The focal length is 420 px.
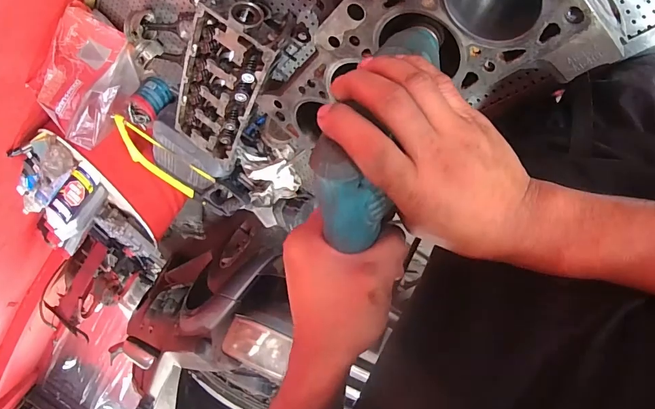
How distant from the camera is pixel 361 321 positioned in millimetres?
248

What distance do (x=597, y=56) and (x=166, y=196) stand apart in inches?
47.97

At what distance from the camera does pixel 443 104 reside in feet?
0.753

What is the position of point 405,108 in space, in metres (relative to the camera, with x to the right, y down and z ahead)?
(0.041, -0.051, 0.216)

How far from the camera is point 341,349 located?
0.252m

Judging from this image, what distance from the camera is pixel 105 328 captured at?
19.771 ft

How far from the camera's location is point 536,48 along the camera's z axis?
26.0 cm

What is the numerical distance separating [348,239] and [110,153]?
100.7 cm

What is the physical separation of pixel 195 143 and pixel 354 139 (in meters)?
0.811

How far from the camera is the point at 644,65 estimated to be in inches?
16.11

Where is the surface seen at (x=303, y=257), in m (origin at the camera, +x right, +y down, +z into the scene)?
(-0.015, 0.033, 0.264)

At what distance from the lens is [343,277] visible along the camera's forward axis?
0.819 ft

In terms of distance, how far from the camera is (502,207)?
23.4 cm

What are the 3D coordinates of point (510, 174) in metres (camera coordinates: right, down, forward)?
(0.111, -0.018, 0.237)

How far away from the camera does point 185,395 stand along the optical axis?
204.3cm

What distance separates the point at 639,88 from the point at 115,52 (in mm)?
1036
